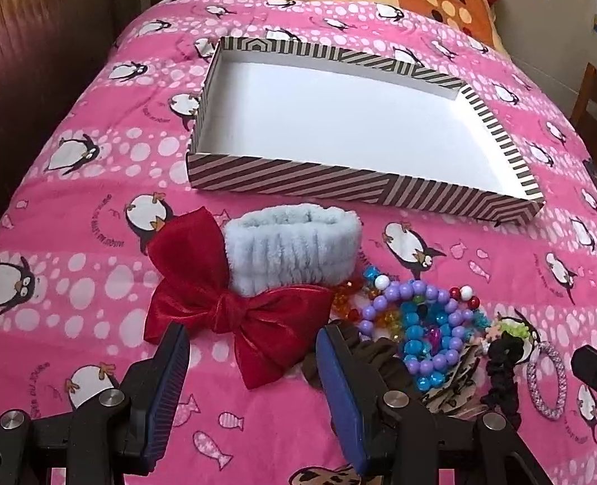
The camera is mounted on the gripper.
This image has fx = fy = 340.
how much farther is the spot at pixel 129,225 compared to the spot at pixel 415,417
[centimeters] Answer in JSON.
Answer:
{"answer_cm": 14.9}
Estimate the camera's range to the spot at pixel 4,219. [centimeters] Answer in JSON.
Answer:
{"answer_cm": 20.4}
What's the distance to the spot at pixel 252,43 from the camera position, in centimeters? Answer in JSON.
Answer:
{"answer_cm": 35.8}
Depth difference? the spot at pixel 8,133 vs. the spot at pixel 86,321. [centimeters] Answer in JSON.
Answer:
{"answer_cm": 14.4}
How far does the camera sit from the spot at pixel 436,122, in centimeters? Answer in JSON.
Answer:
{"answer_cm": 37.5}
